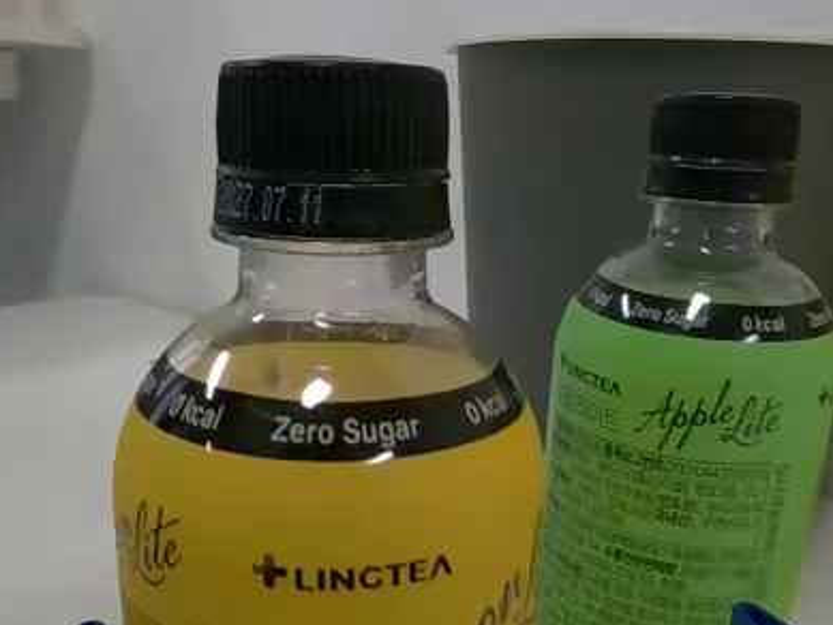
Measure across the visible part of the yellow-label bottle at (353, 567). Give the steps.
Physical size ≈ 5.7 cm
Edges: (118, 567), (534, 567)
Apparent size = 534 - 118 = 416 px
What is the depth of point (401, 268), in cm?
11.1
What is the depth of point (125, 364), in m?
0.650
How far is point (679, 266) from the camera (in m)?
0.176
